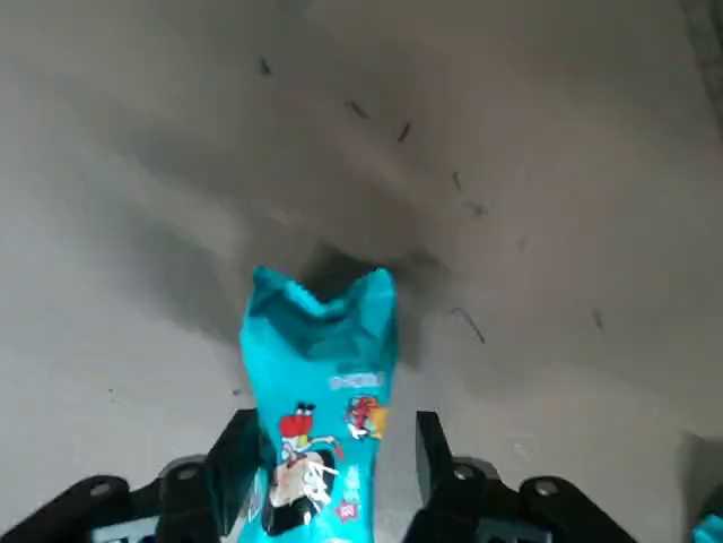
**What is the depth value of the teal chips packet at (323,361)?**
131mm

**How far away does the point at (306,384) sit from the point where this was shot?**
130mm

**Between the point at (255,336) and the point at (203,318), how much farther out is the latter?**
35mm

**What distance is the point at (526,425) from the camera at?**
192mm

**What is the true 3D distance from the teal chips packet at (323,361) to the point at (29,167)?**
123mm

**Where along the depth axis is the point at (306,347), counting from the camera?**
132mm

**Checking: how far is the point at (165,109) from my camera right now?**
155mm

